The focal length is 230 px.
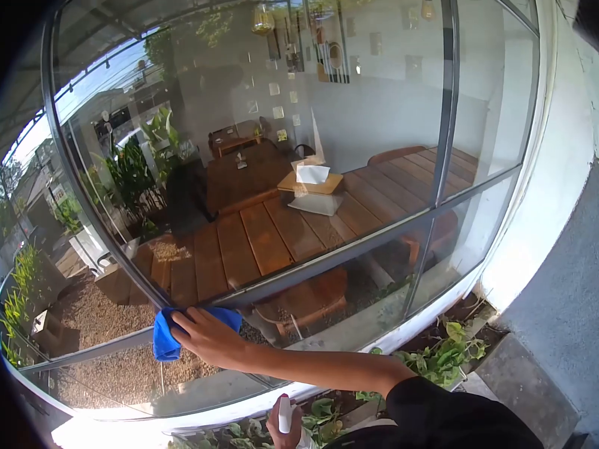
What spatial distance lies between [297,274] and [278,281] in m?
0.038

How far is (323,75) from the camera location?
6.576ft

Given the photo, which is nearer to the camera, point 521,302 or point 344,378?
point 344,378

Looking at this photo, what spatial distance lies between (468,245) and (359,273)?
0.939 metres

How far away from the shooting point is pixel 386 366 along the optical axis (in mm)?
283

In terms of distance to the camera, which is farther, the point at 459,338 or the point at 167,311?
the point at 459,338

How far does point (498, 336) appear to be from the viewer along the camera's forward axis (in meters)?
1.007

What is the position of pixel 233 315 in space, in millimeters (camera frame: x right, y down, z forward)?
(-123, 163, 384)

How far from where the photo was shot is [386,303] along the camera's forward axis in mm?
918

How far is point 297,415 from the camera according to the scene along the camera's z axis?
0.375 metres

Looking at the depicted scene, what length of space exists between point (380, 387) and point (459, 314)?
129.9 cm

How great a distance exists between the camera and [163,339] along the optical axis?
0.305 m

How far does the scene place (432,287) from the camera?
3.957ft

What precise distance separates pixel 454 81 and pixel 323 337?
102.5 cm

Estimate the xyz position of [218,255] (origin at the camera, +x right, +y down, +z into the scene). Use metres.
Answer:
(-0.265, 0.099, 0.708)

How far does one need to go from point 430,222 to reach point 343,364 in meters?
0.397

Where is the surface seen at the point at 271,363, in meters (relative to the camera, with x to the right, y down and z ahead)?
(-0.049, 0.210, 0.304)

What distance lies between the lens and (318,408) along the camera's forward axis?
34.17 inches

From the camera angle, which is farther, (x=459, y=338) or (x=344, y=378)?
(x=459, y=338)

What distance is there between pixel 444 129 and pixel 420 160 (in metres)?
0.676

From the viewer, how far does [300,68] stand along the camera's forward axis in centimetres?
240.3
